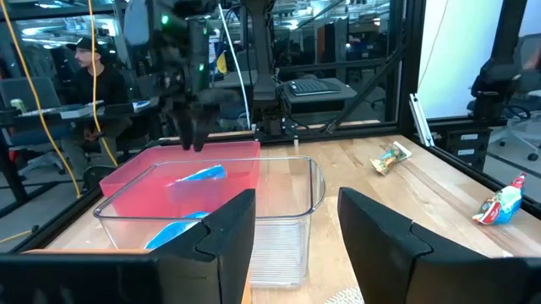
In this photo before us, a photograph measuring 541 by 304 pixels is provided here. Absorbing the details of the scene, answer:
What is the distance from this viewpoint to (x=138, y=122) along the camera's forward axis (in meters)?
2.07

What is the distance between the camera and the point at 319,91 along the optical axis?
1.09 meters

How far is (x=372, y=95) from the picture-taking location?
2.630ft

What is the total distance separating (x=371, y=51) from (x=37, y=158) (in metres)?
4.16

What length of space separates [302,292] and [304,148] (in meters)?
0.47

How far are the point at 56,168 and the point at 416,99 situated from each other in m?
3.86

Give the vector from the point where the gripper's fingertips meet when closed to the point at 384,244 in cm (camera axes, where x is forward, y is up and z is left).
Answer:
(-3.9, -0.4, -1.9)

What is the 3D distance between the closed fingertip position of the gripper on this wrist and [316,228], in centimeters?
31.4

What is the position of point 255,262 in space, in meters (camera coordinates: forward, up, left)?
(0.298, -0.117, 0.019)

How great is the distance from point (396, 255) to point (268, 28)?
681 millimetres

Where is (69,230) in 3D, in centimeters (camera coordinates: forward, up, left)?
(44.3, -12.3, 33.3)

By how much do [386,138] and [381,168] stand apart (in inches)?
8.57

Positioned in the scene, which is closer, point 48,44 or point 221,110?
point 221,110

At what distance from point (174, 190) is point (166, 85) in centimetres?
19.3

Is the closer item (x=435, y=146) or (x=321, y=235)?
(x=321, y=235)

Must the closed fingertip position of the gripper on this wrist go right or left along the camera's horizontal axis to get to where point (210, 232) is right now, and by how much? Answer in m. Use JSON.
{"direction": "left", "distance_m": 0.026}

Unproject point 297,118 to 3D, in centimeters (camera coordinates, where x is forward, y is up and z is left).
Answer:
(104.8, 14.0, -9.2)

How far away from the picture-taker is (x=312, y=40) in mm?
3004

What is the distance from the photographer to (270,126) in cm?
76.2

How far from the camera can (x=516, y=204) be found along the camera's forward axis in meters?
0.39

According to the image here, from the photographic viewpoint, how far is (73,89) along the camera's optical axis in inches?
127.47

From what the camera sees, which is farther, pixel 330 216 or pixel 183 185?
pixel 183 185

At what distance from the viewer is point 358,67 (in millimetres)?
3090

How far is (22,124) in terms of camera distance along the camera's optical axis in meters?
1.92

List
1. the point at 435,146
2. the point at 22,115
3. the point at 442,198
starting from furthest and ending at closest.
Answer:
the point at 22,115 → the point at 435,146 → the point at 442,198

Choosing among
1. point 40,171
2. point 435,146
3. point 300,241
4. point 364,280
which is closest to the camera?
point 364,280

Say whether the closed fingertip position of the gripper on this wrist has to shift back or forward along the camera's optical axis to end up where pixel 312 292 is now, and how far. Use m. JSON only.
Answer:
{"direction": "forward", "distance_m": 0.188}
